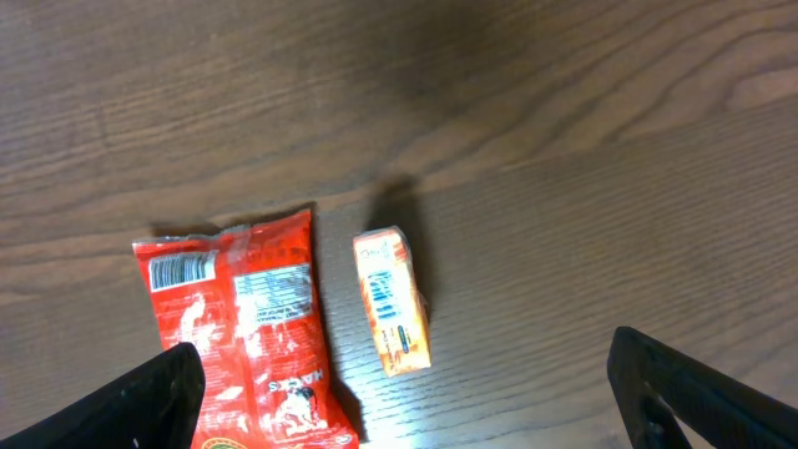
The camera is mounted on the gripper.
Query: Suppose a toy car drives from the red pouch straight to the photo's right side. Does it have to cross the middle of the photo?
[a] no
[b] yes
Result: [b] yes
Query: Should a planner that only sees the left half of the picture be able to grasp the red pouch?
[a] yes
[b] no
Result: [a] yes
